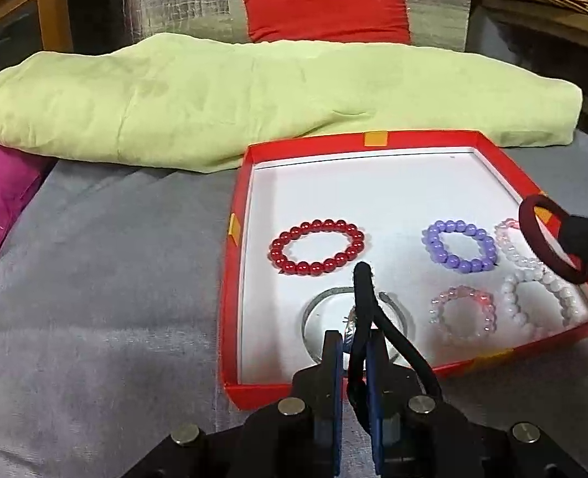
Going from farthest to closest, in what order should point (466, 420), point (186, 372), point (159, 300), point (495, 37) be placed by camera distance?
point (495, 37), point (159, 300), point (186, 372), point (466, 420)

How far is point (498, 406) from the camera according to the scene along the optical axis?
148 millimetres

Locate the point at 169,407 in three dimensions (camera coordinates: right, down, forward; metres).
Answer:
(-0.078, 0.098, 0.175)

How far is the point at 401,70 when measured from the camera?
0.408 meters

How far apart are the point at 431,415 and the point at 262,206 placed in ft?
0.836

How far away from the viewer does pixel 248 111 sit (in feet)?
1.170

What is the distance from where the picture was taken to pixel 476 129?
1.178 ft

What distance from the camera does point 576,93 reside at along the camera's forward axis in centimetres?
34.1

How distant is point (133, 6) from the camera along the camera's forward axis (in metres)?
0.719

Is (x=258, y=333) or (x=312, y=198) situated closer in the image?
(x=258, y=333)

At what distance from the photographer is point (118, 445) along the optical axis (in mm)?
155

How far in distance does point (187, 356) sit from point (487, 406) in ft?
0.603

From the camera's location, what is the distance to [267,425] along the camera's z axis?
73 mm

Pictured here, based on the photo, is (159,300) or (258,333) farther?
(159,300)

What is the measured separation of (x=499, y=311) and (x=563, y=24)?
27.97 inches

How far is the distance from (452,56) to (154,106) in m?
0.415

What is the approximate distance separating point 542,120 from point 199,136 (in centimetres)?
44.4

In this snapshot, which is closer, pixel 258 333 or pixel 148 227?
pixel 258 333

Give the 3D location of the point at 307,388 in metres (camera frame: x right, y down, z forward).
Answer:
(0.003, 0.042, 0.090)

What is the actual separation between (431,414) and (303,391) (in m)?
0.036

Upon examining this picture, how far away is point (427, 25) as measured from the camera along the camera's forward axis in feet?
2.524

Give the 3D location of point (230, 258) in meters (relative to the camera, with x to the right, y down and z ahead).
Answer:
(-0.043, 0.013, 0.227)

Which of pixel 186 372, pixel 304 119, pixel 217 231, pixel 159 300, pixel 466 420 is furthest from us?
pixel 304 119
